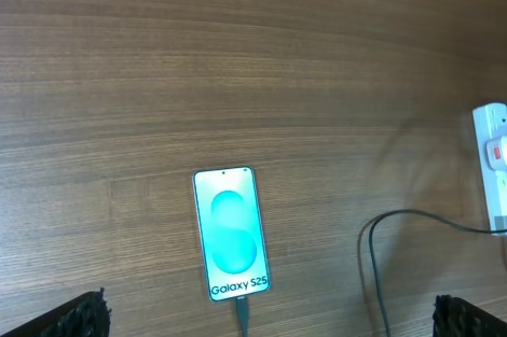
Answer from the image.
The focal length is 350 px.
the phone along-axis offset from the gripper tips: 27.7 cm
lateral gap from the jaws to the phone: left: 5.7 cm
